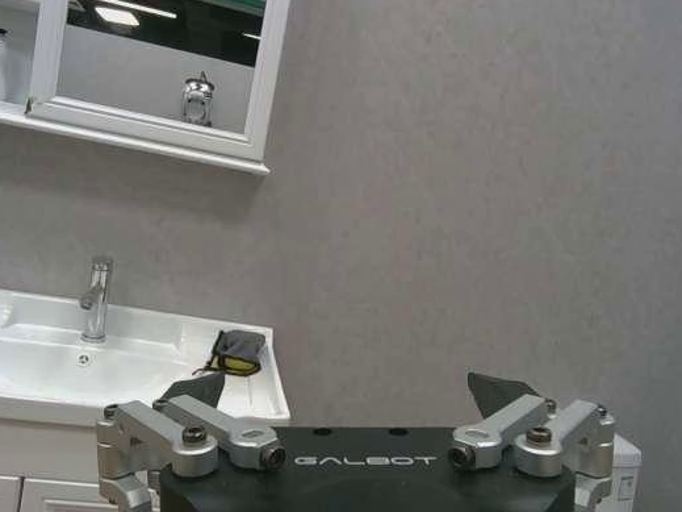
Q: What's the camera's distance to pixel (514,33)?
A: ~4.0 ft
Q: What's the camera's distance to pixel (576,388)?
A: ~4.4 ft
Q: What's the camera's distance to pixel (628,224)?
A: ~4.3 ft
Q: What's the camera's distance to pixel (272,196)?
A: ~3.8 ft
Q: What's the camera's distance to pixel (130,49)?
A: ~3.3 ft
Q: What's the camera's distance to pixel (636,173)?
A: ~4.3 ft
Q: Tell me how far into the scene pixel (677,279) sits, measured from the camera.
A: ~4.5 ft
